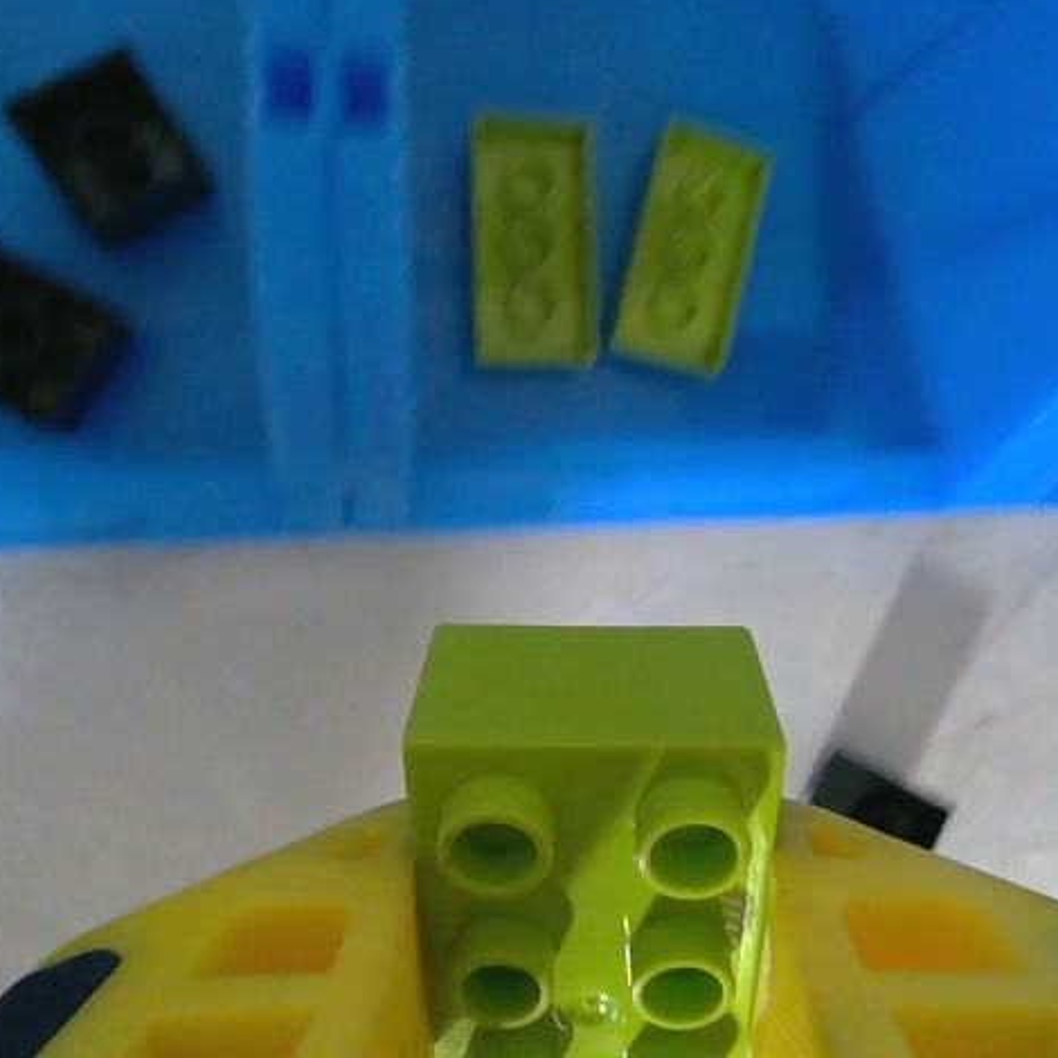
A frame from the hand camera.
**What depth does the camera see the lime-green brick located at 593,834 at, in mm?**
roughly 76 millimeters

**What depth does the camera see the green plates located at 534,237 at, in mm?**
roughly 233 millimeters

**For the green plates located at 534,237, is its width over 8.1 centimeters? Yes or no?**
no

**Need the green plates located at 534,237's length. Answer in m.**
roughly 0.066 meters

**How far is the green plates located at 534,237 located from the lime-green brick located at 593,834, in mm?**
roughly 188 millimeters

